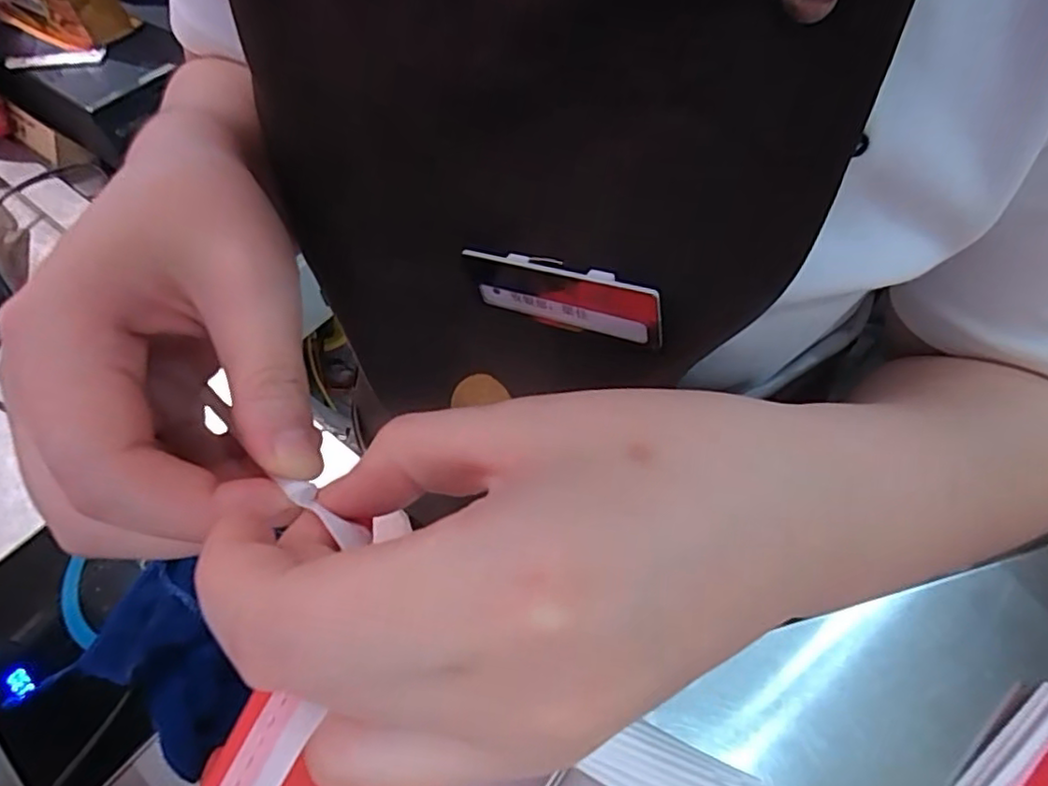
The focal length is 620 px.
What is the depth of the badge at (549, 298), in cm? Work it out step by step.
Edge pixels: (469, 272), (662, 317)
Real size ~ 6.4 cm
Size in pixels = sqrt((662 - 469)**2 + (317 - 272)**2) = 198 px
Depth = focal length * real size / size in pixels = 620 * 6.4 / 198 = 20.0 cm
